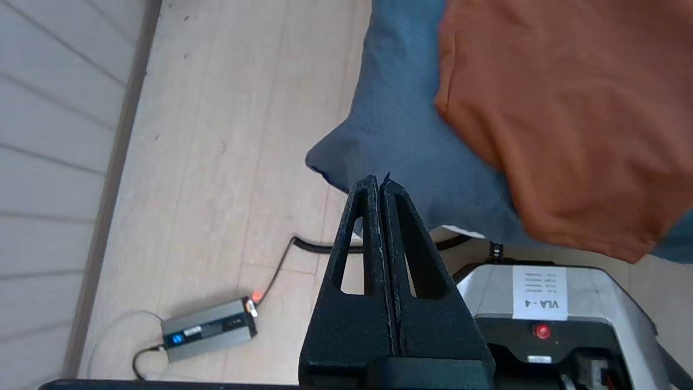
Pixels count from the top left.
1. Please tell me the depth of the spot at pixel (253, 163) as seen from the camera.
About 83.0 centimeters
2. Determine whether the spot at pixel (522, 208) or the spot at pixel (296, 175) is closer to the camera.
The spot at pixel (522, 208)
3. in the picture how much farther away the spot at pixel (146, 344) is than the spot at pixel (667, 112)
About 50.3 centimeters
4. Farther one, the spot at pixel (472, 134) or the spot at pixel (278, 35)?
The spot at pixel (278, 35)
